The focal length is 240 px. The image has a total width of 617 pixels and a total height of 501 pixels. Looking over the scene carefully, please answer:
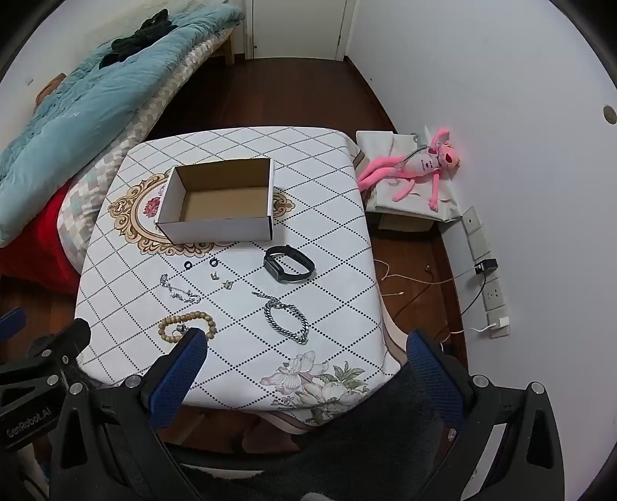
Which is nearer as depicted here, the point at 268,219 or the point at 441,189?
the point at 268,219

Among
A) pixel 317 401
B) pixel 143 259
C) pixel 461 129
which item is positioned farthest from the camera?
pixel 461 129

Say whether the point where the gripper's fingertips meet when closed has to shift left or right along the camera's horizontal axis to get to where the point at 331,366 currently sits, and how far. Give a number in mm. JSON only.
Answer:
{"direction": "right", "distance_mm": 34}

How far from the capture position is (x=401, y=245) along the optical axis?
912mm

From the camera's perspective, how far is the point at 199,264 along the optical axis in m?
0.36

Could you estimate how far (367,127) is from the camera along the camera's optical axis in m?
1.22

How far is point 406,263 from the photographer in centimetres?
88.2

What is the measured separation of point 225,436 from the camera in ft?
1.85

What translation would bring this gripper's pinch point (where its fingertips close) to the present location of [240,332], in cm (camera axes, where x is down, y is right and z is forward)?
(6.4, -9.7, 19.5)

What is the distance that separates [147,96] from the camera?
0.49 meters

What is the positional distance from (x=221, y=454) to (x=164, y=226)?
0.39m

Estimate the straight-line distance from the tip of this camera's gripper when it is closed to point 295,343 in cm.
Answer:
21.2

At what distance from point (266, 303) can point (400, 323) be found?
0.62 metres

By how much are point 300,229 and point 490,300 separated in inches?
25.61

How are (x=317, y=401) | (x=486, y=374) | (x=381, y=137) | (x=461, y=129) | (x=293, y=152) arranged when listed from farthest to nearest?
(x=381, y=137) > (x=461, y=129) > (x=486, y=374) > (x=293, y=152) > (x=317, y=401)

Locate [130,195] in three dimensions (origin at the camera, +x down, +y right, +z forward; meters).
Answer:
(-0.144, -0.380, 0.397)

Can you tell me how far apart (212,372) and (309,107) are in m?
1.47

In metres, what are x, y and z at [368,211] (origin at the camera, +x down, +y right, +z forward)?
(-0.171, 0.209, 0.777)

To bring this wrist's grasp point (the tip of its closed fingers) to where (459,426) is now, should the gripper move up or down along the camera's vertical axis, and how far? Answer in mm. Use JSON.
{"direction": "down", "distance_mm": 18}

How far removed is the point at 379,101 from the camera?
1.25 meters

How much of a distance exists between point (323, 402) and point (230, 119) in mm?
1419

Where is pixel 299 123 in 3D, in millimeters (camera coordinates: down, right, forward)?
(-777, -38, 1172)

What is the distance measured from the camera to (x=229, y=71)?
4.751 feet

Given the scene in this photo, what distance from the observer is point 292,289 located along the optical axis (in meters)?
0.35

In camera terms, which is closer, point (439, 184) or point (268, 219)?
point (268, 219)

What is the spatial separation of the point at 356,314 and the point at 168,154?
527 mm

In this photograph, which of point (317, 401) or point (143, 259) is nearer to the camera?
point (317, 401)
